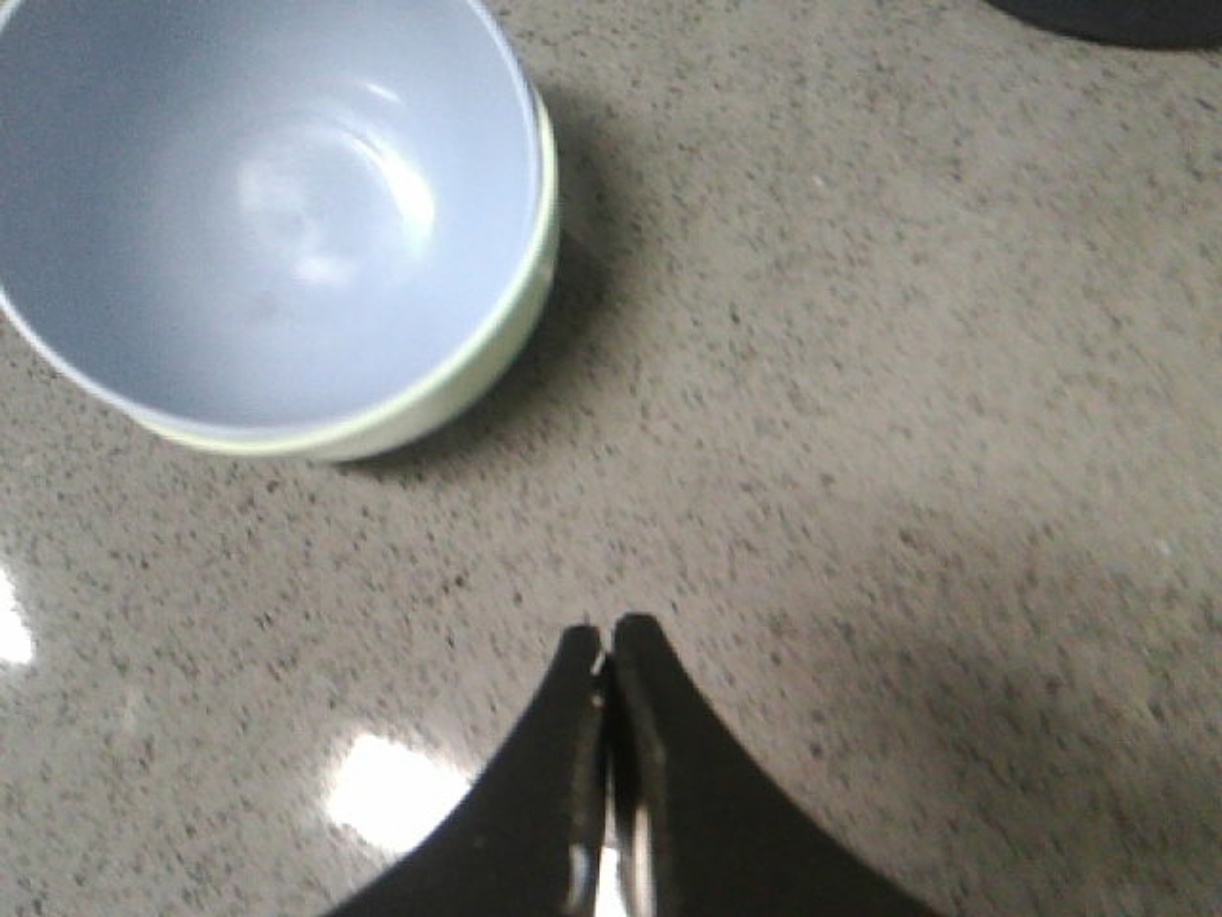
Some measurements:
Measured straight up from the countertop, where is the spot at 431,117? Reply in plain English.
It's 0.042 metres up.

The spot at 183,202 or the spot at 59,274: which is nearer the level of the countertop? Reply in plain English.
The spot at 183,202 is lower.

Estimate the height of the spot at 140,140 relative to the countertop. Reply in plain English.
Its height is 0.062 metres.

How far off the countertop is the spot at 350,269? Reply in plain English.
It's 0.020 metres up.

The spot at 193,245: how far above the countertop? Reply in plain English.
It's 0.040 metres up.

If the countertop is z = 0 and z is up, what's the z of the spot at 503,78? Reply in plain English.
Its height is 0.064 metres.

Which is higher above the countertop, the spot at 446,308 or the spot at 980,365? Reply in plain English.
The spot at 446,308 is higher.

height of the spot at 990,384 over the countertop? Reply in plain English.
Its height is 0.000 metres.

